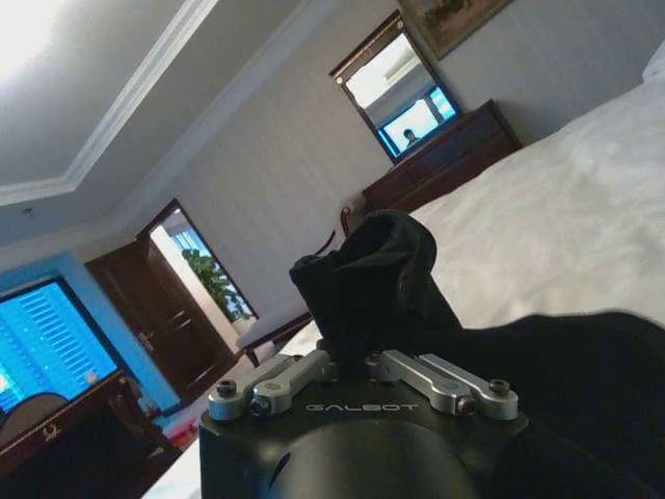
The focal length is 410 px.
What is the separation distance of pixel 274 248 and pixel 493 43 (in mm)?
2725

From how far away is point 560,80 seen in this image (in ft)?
9.642

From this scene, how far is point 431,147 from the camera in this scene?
2.956 m

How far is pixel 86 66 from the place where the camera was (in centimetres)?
266.3

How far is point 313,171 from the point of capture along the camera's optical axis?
391.8 cm

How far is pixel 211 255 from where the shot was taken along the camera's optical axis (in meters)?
4.761

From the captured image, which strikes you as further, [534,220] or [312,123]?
[312,123]

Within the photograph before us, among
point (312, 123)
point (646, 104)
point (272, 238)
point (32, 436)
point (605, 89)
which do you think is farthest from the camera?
point (272, 238)

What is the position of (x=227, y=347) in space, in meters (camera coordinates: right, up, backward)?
(-1.317, -1.236, -5.323)

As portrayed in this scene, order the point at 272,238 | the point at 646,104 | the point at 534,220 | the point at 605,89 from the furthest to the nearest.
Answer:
1. the point at 272,238
2. the point at 605,89
3. the point at 646,104
4. the point at 534,220

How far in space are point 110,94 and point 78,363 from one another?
286.8 cm

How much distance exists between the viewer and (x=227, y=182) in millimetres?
4346

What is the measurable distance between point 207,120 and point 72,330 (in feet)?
8.856

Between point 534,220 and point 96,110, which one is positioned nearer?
point 534,220

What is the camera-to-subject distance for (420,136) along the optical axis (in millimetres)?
3411

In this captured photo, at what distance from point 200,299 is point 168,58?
3.173 meters

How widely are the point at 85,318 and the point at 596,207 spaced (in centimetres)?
512.4

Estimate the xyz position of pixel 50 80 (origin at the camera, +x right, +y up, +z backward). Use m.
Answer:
(-1.767, 1.102, -2.573)

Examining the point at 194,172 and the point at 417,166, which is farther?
the point at 194,172

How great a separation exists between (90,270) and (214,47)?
2.866m

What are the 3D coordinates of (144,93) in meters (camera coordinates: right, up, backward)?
(-1.422, 1.247, -3.148)

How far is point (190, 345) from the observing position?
4.981 m

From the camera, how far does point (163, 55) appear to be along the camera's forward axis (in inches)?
116.84
